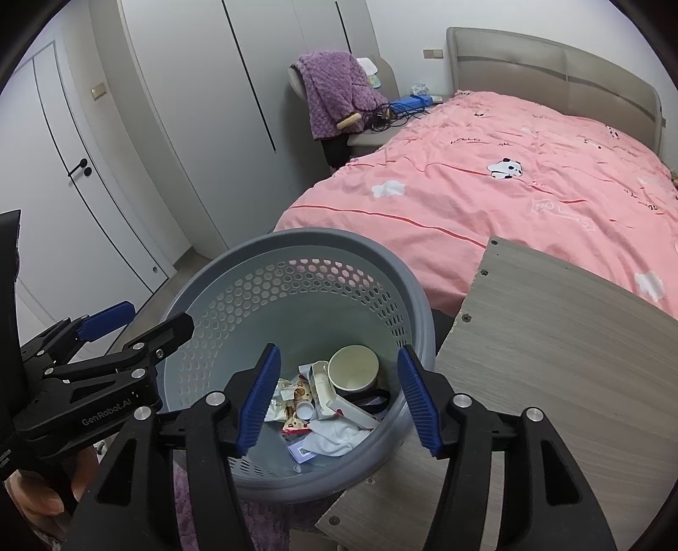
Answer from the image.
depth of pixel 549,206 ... 37 centimeters
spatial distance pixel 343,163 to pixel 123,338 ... 171 centimeters
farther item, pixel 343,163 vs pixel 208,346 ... pixel 343,163
